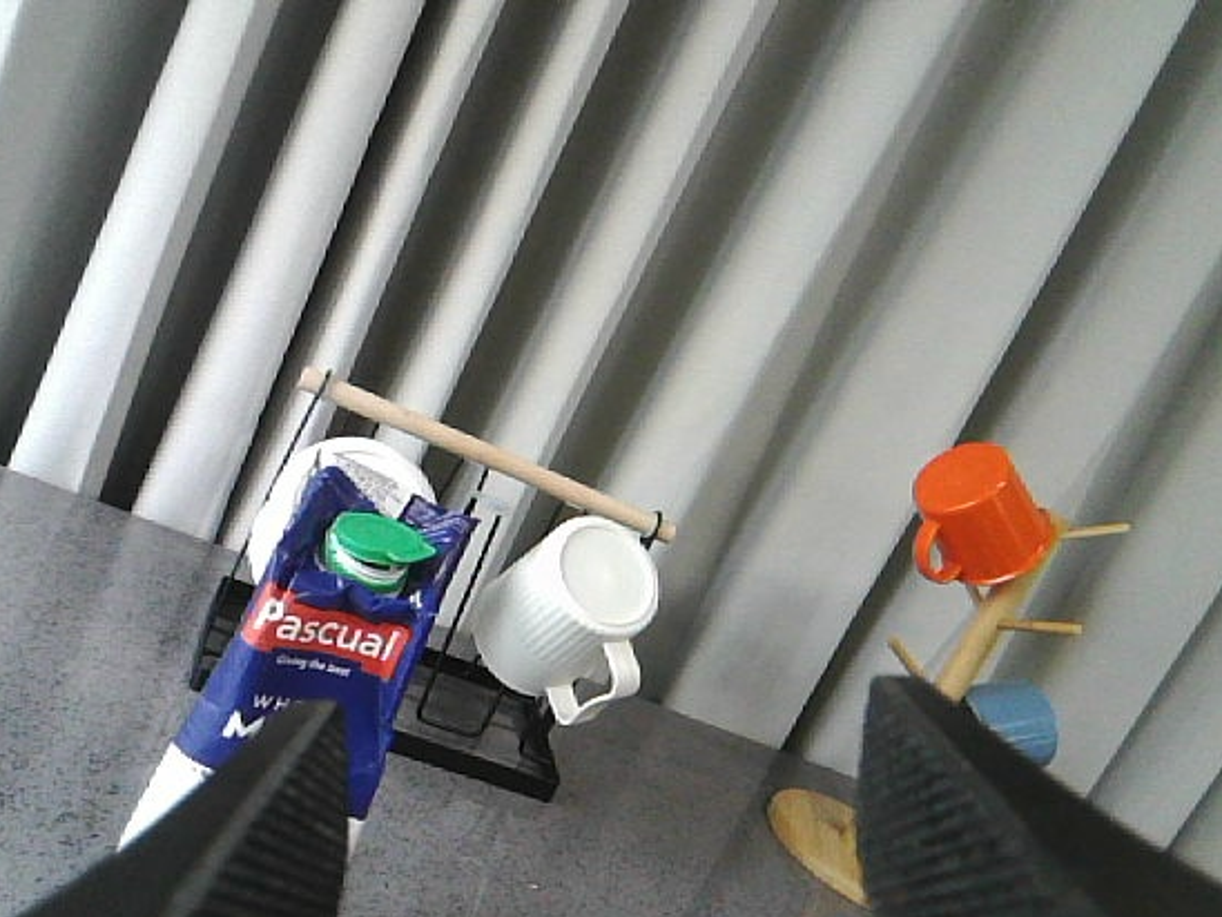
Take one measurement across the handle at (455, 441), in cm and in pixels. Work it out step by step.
True size ≈ 23.8 cm
Endpoints: (302, 377), (674, 534)
Size in pixels = √((674 - 302)² + (534 - 377)²) = 404 px
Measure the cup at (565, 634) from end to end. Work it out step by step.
True size ≈ 11.4 cm
Endpoints: (505, 684), (651, 564)
Size in pixels = √((651 - 505)² + (684 - 564)²) = 189 px
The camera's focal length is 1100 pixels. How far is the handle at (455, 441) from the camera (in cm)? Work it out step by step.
Distance = focal length · true size / size in pixels = 1100 · 23.8 / 404 = 64.8 cm
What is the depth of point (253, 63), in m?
0.700
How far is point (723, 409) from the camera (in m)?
0.818
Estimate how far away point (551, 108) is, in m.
0.742
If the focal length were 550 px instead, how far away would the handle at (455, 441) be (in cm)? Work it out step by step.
Distance = focal length · true size / size in pixels = 550 · 23.8 / 404 = 32.4 cm
